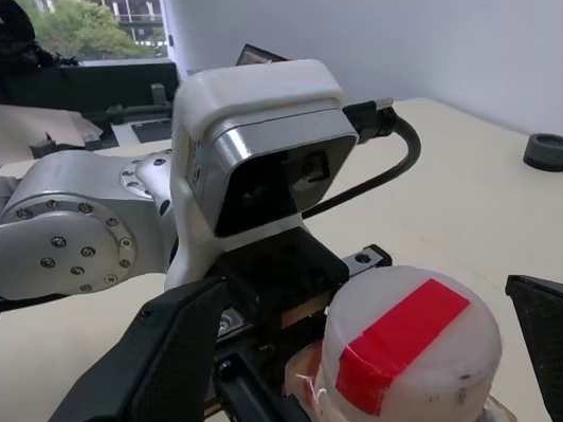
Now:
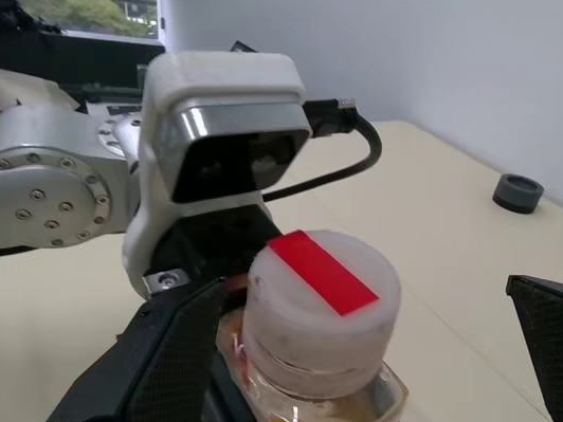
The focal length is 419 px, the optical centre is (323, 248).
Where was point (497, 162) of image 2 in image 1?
[520, 123]
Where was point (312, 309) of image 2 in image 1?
moved
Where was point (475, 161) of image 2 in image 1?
[500, 127]
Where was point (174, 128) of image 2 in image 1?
moved
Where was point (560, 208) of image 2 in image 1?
out of view
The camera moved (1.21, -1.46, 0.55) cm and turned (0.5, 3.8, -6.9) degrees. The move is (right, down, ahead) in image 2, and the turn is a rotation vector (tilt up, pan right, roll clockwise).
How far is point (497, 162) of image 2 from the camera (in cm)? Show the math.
Match in image 1: (520, 123)
Lens distortion: small
With the camera's turn undone = (520, 123) rotated by (-0.5, -3.8, 6.9) degrees = (499, 153)
Parallax in y = 153 - 162 = -9 px, too small to triangulate
Estimated depth ≈ 71.1 cm
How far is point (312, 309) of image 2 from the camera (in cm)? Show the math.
Match in image 1: it moved, so can't triangulate
Estimated depth ≈ 10.0 cm
